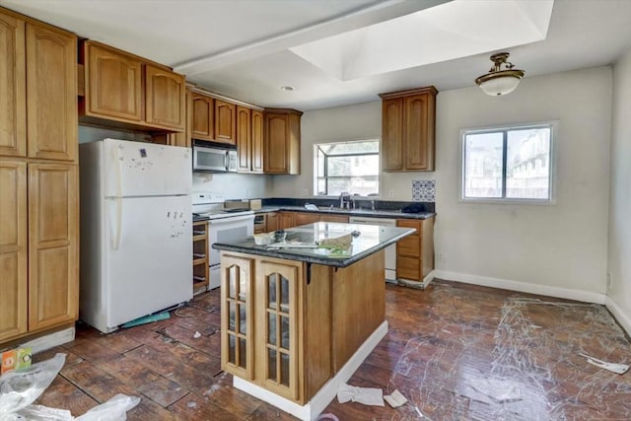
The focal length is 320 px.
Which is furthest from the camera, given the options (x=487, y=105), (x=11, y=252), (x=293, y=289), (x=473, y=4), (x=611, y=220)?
(x=487, y=105)

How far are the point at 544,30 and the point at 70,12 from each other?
139 inches

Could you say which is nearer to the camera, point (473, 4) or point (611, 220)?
point (473, 4)

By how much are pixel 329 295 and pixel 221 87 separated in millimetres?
3155

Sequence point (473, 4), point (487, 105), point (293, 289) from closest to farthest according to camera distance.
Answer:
1. point (293, 289)
2. point (473, 4)
3. point (487, 105)

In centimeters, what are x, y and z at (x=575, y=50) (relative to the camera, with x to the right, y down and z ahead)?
(238, -146, 294)

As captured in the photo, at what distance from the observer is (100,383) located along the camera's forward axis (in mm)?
2062

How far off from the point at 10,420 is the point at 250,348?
124 centimetres

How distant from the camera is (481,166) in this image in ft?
13.4

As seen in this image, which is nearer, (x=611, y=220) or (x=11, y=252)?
(x=11, y=252)

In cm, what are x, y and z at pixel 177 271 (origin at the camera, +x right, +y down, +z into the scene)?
(-140, 62, 327)

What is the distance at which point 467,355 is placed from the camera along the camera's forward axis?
2.41 m

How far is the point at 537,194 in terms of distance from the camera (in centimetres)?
374

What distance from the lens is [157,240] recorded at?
3047 mm

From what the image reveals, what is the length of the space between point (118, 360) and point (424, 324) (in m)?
2.51

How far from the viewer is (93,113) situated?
8.82ft

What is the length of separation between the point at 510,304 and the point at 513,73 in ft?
7.68

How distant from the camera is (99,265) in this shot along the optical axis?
2764 mm

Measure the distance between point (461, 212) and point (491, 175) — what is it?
57 centimetres

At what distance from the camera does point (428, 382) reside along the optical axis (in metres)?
2.08

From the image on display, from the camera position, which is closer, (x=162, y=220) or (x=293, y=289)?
(x=293, y=289)

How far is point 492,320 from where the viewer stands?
303 cm

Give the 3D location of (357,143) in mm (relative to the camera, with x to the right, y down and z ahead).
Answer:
(650, -1040, 4992)
